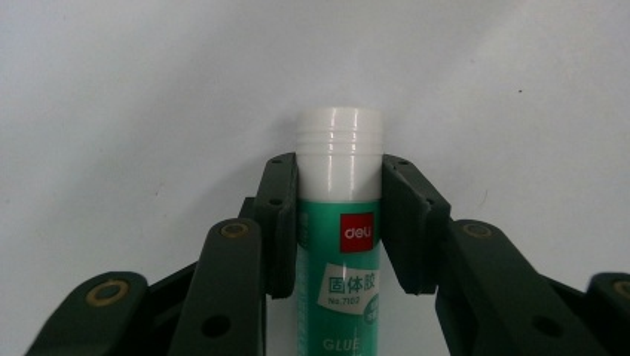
| the spot at pixel [265, 152] depth estimate | 0.109 meters |
| the glue stick at [339, 223] depth estimate | 0.082 meters |
| the spot at pixel [355, 340] depth estimate | 0.082 meters |
